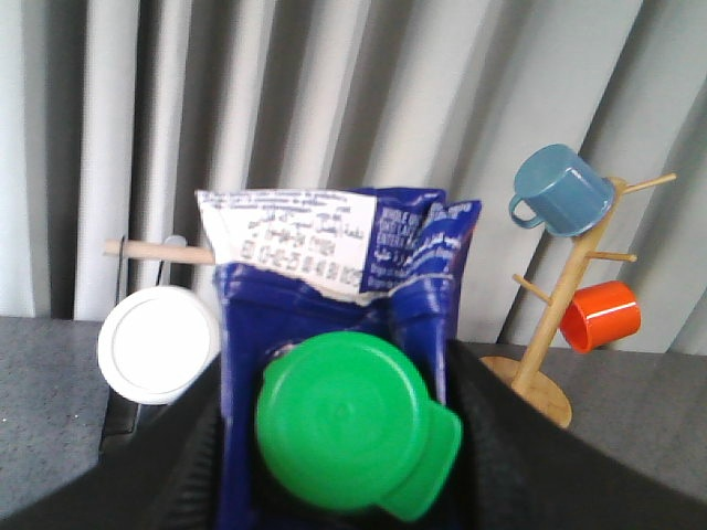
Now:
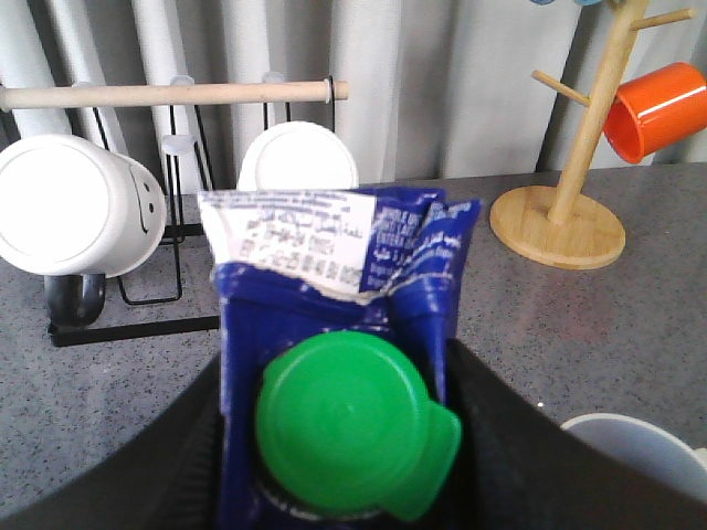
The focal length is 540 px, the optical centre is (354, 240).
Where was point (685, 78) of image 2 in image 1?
[621, 294]
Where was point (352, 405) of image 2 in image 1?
moved
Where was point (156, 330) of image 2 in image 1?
hidden
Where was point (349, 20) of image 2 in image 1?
hidden
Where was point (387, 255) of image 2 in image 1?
moved
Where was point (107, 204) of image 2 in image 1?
[207, 350]
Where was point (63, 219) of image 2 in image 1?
[169, 358]
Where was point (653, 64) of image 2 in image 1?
[592, 274]
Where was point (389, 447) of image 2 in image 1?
moved
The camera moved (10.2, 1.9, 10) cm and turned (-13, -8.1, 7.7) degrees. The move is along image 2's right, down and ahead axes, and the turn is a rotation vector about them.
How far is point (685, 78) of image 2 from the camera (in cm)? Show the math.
Match in image 1: (621, 294)
Lens distortion: small
Without the rotation = (621, 294) rotated by (13, 8.1, -7.7) degrees = (724, 125)
Disparity in y = 125 - 78 = 47 px
Pixels from centre = 125 - 240 = -115 px
Depth = (focal length × move down - pixels from centre × move ahead) / disparity = (540 × 1.9 - (-115) × 10) / 47 = (1026 - (-1150)) / 47 = 2176 / 47 = 46.3 cm
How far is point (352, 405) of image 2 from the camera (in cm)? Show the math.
Match in image 1: it moved, so can't triangulate
Depth ≈ 8.8 cm
